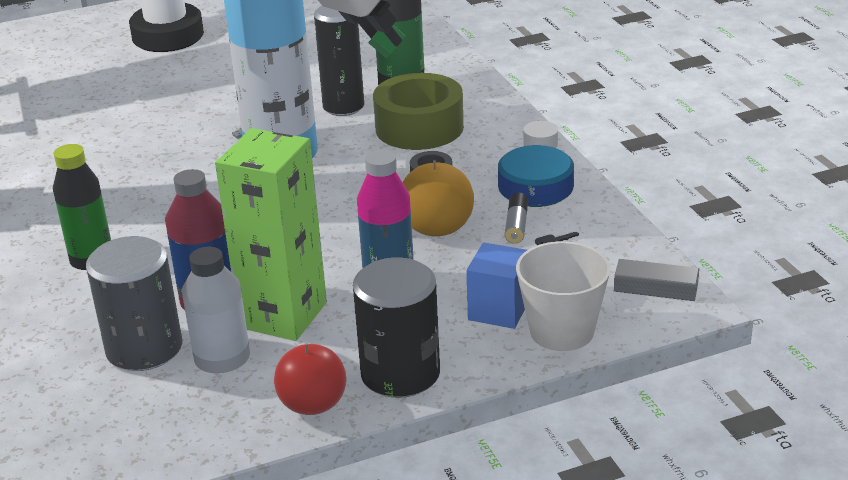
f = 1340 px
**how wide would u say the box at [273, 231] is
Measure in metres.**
around 0.09 m

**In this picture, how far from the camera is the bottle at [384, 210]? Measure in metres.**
around 1.29 m

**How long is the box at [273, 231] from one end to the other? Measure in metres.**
around 0.20 m

